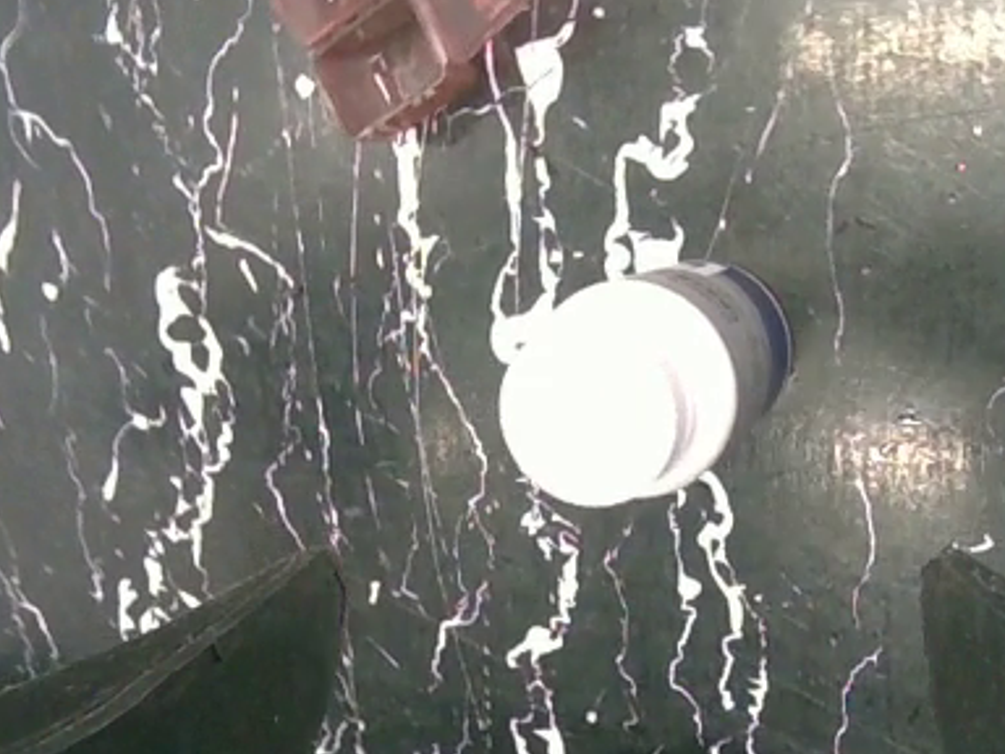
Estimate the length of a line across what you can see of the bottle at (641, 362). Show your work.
Actual span ≈ 4.8 cm
Endpoints: (621, 278), (673, 492)
Span in pixels = sqrt((673 - 621)^2 + (492 - 278)^2) = 220 px
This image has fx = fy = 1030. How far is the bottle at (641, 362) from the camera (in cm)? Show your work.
Distance = focal length * actual span / span in pixels = 1030 * 4.8 / 220 = 22.5 cm
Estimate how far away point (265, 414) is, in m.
0.35
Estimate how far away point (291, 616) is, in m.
0.13
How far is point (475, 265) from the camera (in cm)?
31.0
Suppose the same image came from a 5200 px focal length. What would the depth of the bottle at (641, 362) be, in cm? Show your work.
Distance = focal length * actual span / span in pixels = 5200 * 4.8 / 220 = 113.5 cm
